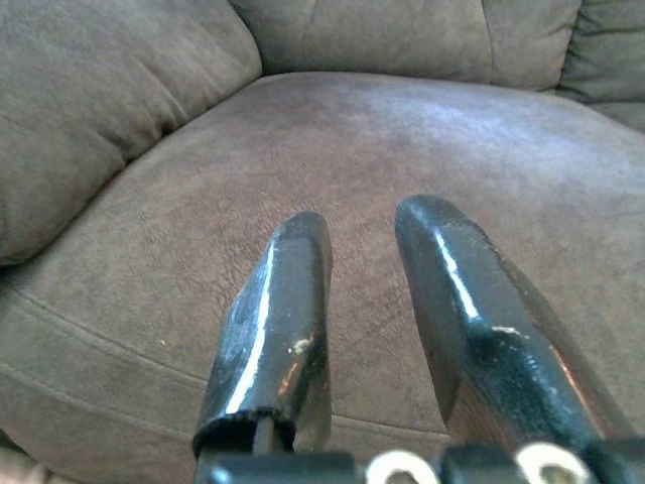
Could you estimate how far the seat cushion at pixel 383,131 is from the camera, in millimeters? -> 341 mm
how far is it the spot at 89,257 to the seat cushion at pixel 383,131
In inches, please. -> 9.4 in
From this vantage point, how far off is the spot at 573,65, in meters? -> 0.589 m
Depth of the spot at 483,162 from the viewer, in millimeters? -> 304 mm
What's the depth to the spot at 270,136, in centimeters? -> 33.4 cm
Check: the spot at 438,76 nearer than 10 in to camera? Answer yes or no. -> No
